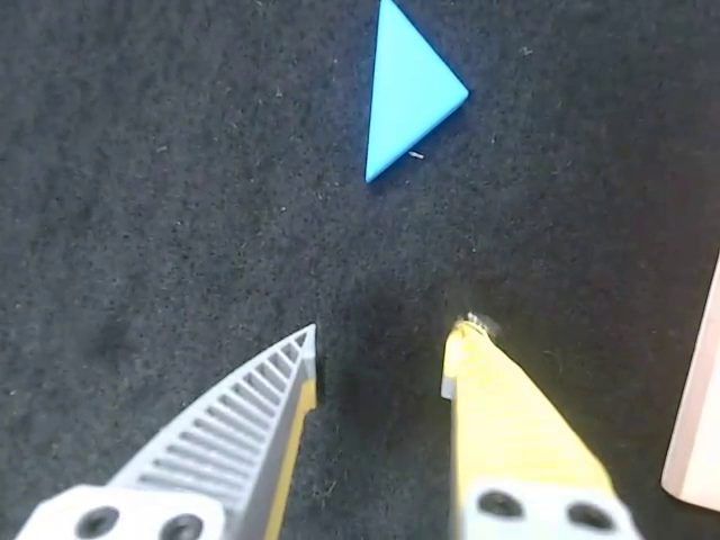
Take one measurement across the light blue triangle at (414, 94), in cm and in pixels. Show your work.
True size ≈ 2.5 cm
Edge pixels: (371, 90), (466, 99)
Size in the image = sqrt((466 - 371)^2 + (99 - 90)^2) = 95 px
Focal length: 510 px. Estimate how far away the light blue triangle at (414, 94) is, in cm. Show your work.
Distance from the camera = focal length * true size / size in the image = 510 * 2.5 / 95 = 13.4 cm
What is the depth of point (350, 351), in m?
0.143
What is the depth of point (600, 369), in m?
0.141
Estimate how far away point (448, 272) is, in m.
0.142
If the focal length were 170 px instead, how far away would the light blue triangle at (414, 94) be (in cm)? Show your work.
Distance from the camera = focal length * true size / size in the image = 170 * 2.5 / 95 = 4.5 cm
